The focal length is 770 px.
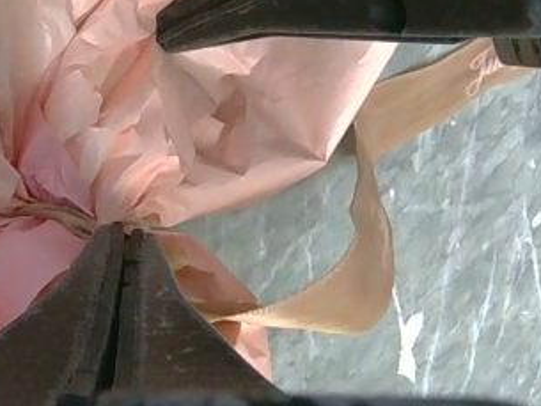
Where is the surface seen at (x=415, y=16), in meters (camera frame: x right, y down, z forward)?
(0.024, -0.032, 0.132)

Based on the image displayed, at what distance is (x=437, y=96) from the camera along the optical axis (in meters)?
0.285

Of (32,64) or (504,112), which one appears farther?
(504,112)

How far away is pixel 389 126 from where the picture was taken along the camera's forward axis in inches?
10.79

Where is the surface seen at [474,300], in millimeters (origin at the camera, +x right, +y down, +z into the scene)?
(85, 41, 342)

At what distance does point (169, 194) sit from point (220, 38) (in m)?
0.037

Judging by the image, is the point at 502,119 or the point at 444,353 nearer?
the point at 502,119

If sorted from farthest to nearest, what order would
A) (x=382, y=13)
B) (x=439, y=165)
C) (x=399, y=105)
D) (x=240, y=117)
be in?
(x=439, y=165) > (x=399, y=105) > (x=240, y=117) > (x=382, y=13)

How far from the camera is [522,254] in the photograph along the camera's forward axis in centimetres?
35.3

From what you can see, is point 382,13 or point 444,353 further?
point 444,353

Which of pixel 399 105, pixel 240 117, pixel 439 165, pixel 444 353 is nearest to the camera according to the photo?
pixel 240 117

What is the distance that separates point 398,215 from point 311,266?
0.140ft

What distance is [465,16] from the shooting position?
121 millimetres

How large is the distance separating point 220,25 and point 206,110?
0.098 feet

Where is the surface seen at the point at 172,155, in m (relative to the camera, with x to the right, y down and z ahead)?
(-0.023, -0.011, 0.174)

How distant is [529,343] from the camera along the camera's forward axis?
15.01 inches

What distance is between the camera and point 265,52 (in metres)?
0.196

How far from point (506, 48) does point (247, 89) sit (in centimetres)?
6.4

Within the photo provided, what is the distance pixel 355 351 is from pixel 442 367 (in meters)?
0.059

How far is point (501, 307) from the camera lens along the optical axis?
1.169 feet

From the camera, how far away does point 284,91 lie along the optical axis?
198 millimetres

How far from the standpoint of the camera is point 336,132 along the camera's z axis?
0.201m

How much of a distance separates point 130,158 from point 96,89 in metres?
0.017
